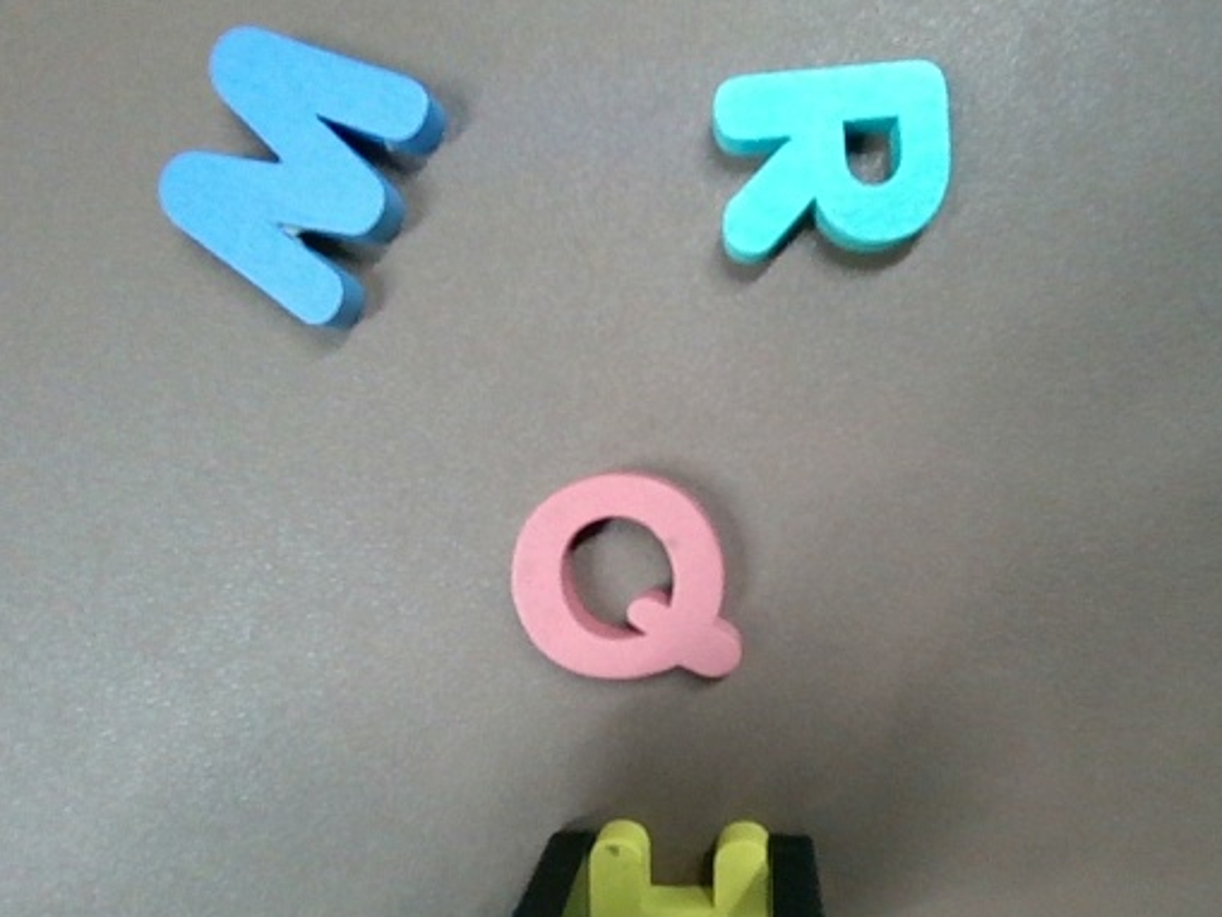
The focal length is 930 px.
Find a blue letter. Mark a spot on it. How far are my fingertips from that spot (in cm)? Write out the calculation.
Where the fingertips would meet: pixel (679, 916), depth ≈ 16.4 cm
Blue letter: pixel (246, 207), depth ≈ 13.6 cm
Forward = object depth − fingertip depth = 13.6 − 16.4 = -2.8 cm
Right of the fingertips ≈ -6.2 cm
Down from the fingertips ≈ -11.5 cm
Distance = √(forward² + right² + down²) = √((-2.8)² + (-6.2)² + (-11.5)²) = 13.4 cm
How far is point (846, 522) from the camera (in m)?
0.148
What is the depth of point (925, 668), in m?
0.151
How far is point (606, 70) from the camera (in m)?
0.139
